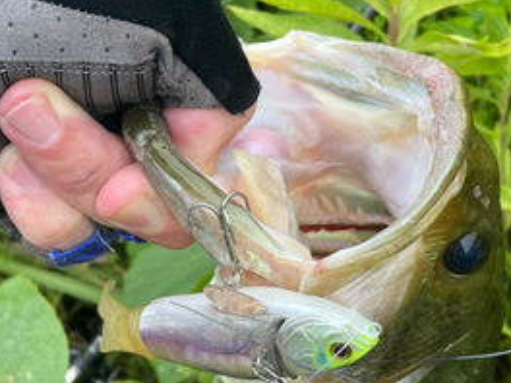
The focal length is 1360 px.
From the camera, how far is the fishing lure at (242,333)? Reply in plain English.
Answer:
The fishing lure at (242,333) sits 43.9 centimetres from the camera.
What length does the fishing lure at (242,333) have? Reply in plain English.
Answer:
The span of the fishing lure at (242,333) along its longest direction is 8.8 centimetres.
